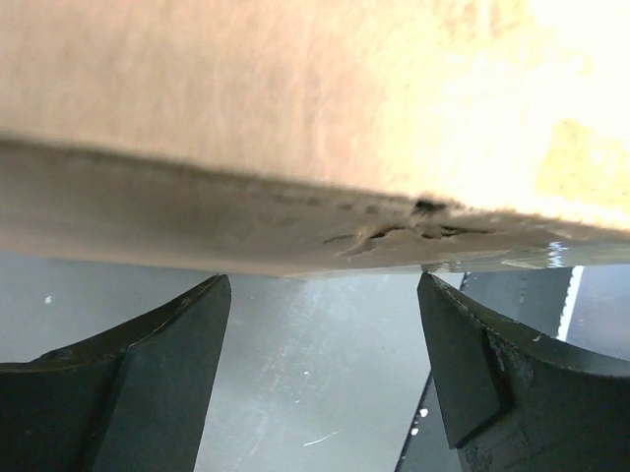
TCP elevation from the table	6.1 inches
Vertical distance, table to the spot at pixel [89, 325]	0.0 inches
